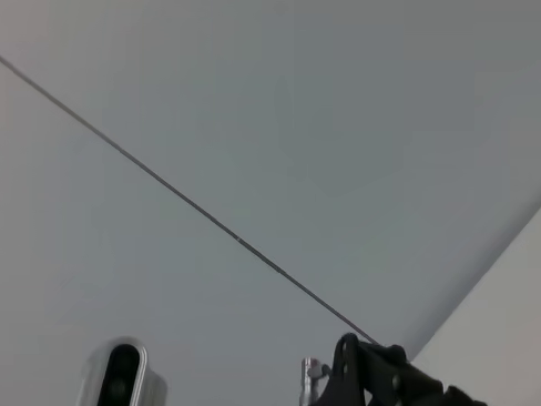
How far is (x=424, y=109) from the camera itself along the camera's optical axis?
69.0 centimetres

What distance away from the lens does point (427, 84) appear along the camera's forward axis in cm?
68.5

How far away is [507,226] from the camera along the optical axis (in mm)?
728

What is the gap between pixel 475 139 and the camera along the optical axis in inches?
27.69

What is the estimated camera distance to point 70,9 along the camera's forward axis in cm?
62.4

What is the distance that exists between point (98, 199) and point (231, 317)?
185mm

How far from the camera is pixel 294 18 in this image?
25.74 inches

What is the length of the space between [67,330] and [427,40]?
0.468m

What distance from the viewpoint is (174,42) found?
0.643 meters

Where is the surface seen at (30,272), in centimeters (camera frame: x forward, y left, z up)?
(67.2, 23.8, -6.9)

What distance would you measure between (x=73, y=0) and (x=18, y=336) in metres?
0.336

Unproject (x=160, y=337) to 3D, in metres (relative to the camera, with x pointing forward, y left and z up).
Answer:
(0.704, 0.115, -0.140)

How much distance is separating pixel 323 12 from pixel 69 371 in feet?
1.459

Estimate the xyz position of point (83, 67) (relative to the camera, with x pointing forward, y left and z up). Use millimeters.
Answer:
(637, 177, 129)

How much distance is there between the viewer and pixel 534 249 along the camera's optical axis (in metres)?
0.684

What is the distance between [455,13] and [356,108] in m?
0.135

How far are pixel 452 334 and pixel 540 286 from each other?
0.110m

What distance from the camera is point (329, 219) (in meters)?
0.701
